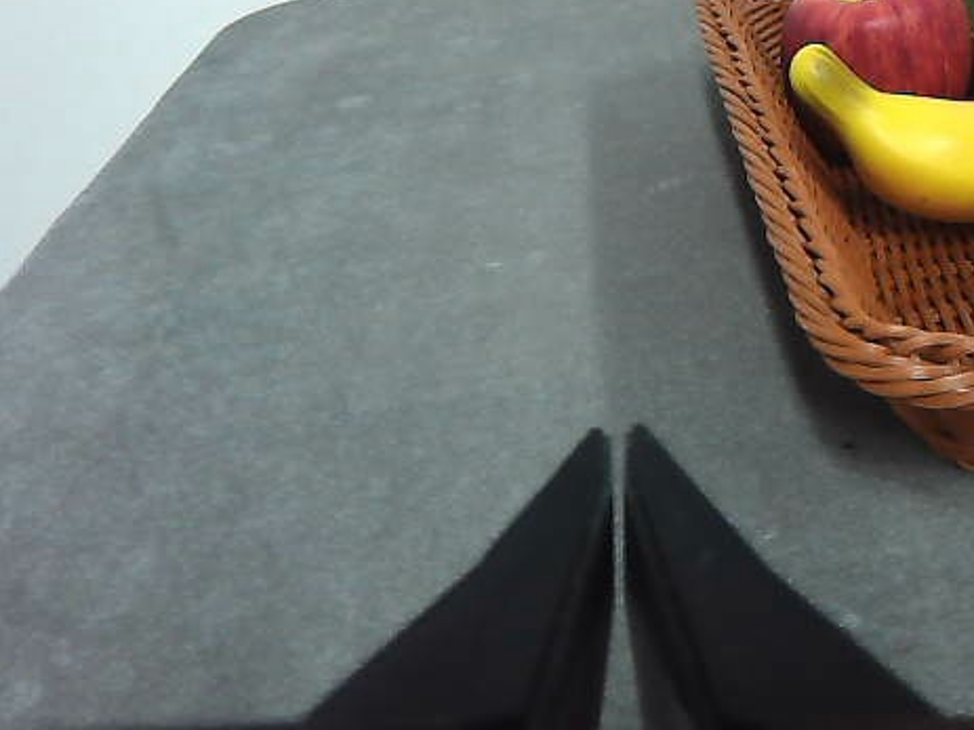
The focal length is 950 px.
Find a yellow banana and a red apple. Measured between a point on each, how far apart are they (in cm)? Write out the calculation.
Yellow banana: pixel (951, 160), depth ≈ 29.5 cm
Red apple: pixel (890, 13), depth ≈ 33.0 cm
Gap in the image plane ≈ 5.4 cm
Depth gap = 33.0 − 29.5 = 3.5 cm
Distance = √(gap in the image plane² + depth gap²) = √(5.4² + 3.5²) = 6.4 cm
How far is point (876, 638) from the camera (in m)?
0.220
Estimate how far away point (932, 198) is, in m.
0.300
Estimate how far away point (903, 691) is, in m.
0.070
